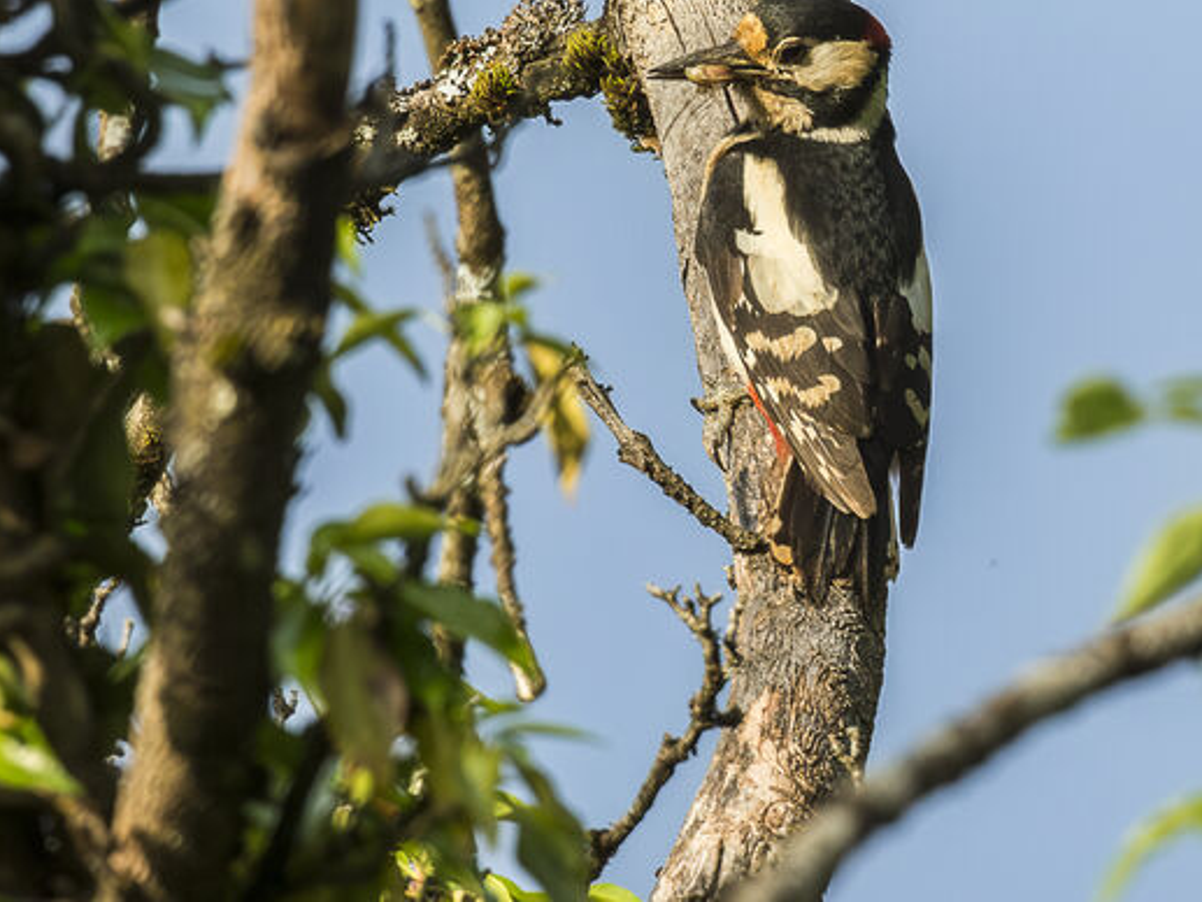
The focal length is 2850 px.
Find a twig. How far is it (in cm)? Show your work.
Pixel: (693, 724)
Opposite edges: (596, 872), (721, 596)
Span in the image = sqrt((721 - 596)^2 + (872 - 596)^2) = 303 px
Actual span: about 11.3 cm
Depth = focal length * actual span / span in the image = 2850 * 11.3 / 303 = 106.3 cm
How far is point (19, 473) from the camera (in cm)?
84.2
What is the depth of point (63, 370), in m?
0.85
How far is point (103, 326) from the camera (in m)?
0.85
